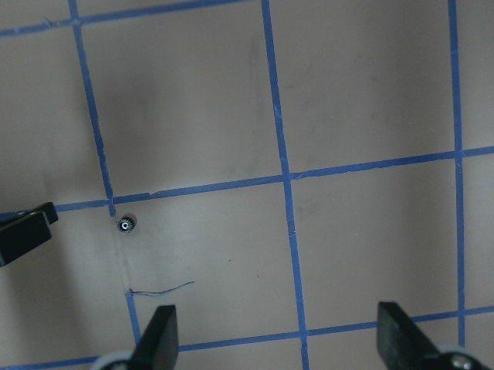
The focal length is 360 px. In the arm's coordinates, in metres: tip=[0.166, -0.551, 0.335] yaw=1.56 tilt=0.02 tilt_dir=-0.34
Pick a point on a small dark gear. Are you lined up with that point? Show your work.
Small dark gear: at (126, 223)
Going straight down, the gripper lands at: (259, 198)
Offset right in the image ≈ -0.187 m
Offset up in the image ≈ -0.031 m
Image right, in the arm's axes = (cos(yaw), sin(yaw)) = (cos(1.56), sin(1.56)) = (0.011, 1.000)
Image up, in the arm's axes = (-sin(yaw), cos(yaw)) = (-1.000, 0.011)
Move = offset right × image right + offset up × image up = -0.187 × (0.011, 1.000) + (-0.031) × (-1.000, 0.011) = (0.029, -0.187) m
Goal = tip + move = (0.166, -0.551) + (0.029, -0.187) = (0.195, -0.738) m
Length of the move = √(0.029² + (-0.187)²) = 0.189 m
Lined up (within 0.02 m)? 0.189 ≥ 0.02, so no
